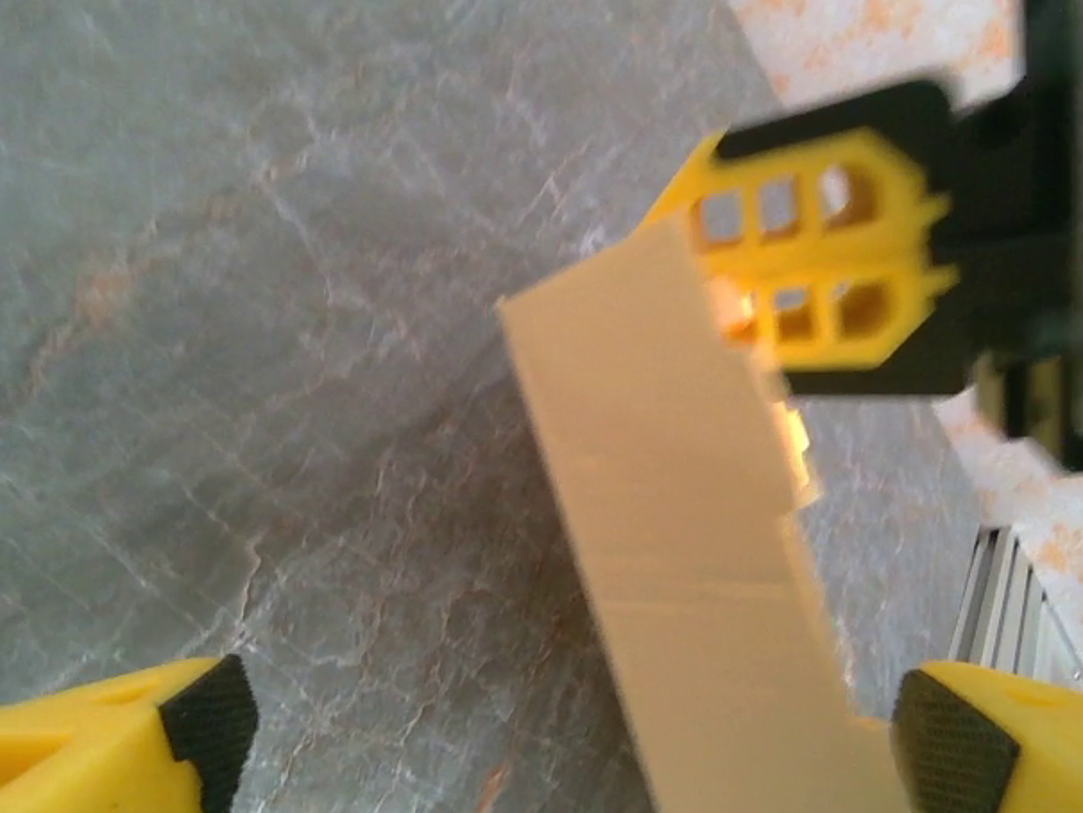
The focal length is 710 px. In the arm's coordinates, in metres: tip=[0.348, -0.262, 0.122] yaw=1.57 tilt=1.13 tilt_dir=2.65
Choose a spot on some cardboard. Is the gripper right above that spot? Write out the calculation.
Cardboard: at (749, 744)
Spot straight below the gripper: (251, 735)
Offset right in the picture: about 0.036 m
Offset up in the picture: about -0.005 m
Picture right, in the arm's axes = (cos(yaw), sin(yaw)) = (cos(1.57), sin(1.57)) = (0.001, 1.000)
Picture up, in the arm's axes = (-sin(yaw), cos(yaw)) = (-1.000, 0.001)
Move = offset right * picture right + offset up * picture up = 0.036 * (0.001, 1.000) + (-0.005) * (-1.000, 0.001) = (0.005, 0.036) m
Target = tip + move = (0.348, -0.262) + (0.005, 0.036) = (0.353, -0.226) m
Length of the move = sqrt(0.005^2 + 0.036^2) = 0.036 m
Lined up (within 0.02 m)? 0.036 >= 0.02, so no
